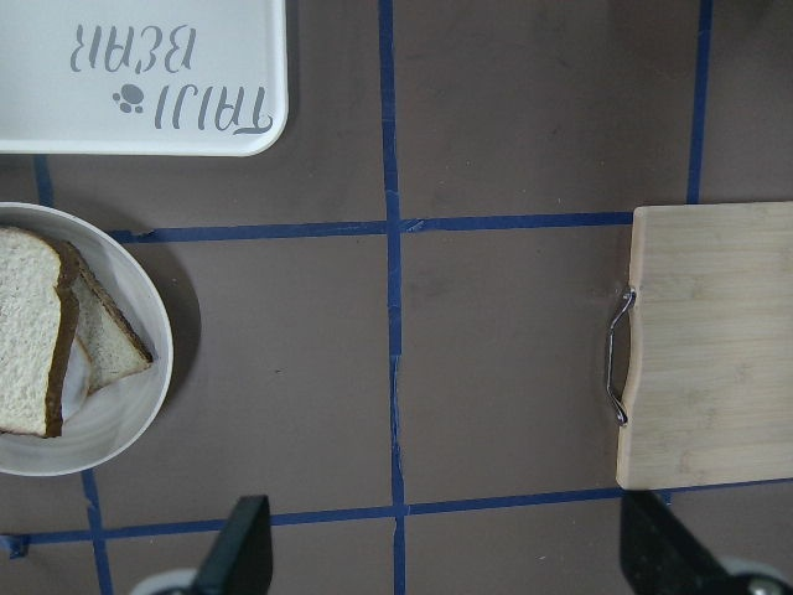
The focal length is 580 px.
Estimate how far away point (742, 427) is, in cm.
48.1
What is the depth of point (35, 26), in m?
0.377
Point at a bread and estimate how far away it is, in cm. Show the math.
Location: (40, 269)
Edge pixels: (39, 236), (39, 435)
Span in the image = 435 - 236 = 199 px
True span ≈ 13.2 cm
Depth = focal length · true span / span in the image = 580 · 13.2 / 199 = 38.5 cm
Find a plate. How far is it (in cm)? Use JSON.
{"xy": [117, 414], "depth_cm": 43.3}
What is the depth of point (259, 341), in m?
0.440
